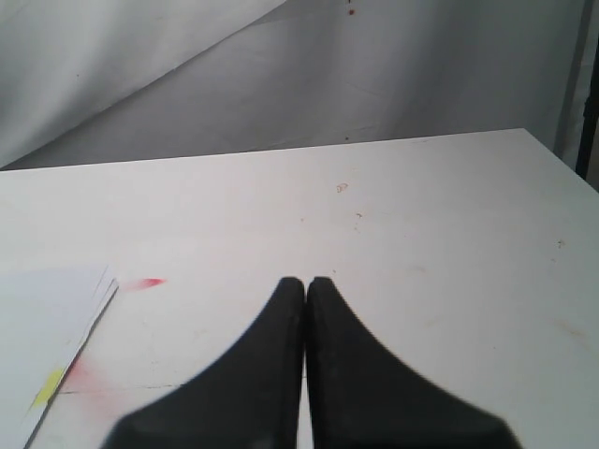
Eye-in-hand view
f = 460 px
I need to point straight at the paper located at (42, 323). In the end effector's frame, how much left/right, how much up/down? Left 219 millimetres, down 161 millimetres.
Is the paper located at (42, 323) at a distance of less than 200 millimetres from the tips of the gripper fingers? No.
